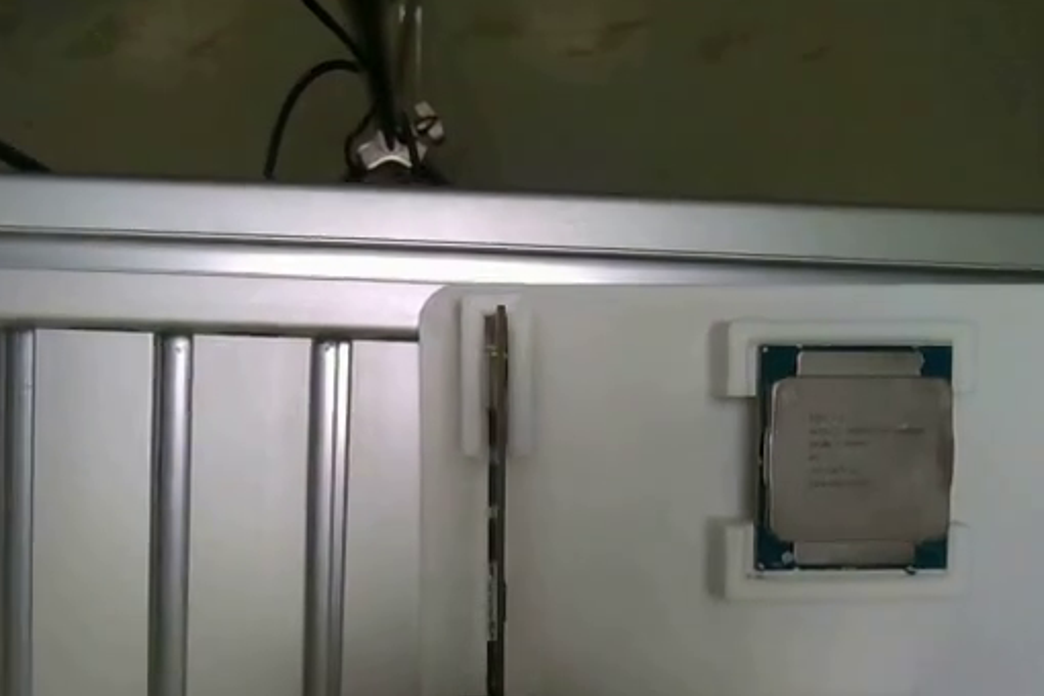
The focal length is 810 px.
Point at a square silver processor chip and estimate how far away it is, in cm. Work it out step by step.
Pixel: (858, 447)
Edges: (764, 469), (950, 469)
Span in pixels = 950 - 764 = 186 px
Actual span ≈ 4.2 cm
Depth = focal length * actual span / span in pixels = 810 * 4.2 / 186 = 18.3 cm
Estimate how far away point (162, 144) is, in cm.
105.8
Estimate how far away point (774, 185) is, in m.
1.06
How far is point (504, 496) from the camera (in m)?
0.17
